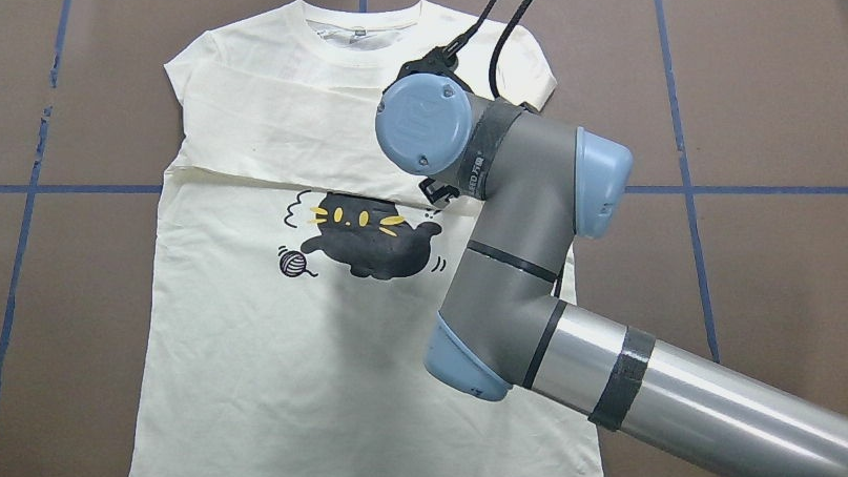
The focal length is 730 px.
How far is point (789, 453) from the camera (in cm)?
49.3
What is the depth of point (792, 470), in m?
0.494
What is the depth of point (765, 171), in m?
0.909
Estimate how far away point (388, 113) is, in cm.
56.4
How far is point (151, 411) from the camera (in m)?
0.793
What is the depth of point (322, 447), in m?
0.788
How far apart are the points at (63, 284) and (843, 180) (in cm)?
95.0
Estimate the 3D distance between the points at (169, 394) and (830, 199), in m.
0.818
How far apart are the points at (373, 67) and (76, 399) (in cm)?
54.3
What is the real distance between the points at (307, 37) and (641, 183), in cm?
46.8
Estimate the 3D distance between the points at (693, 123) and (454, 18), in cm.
33.8
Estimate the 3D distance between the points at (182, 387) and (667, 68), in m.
0.736
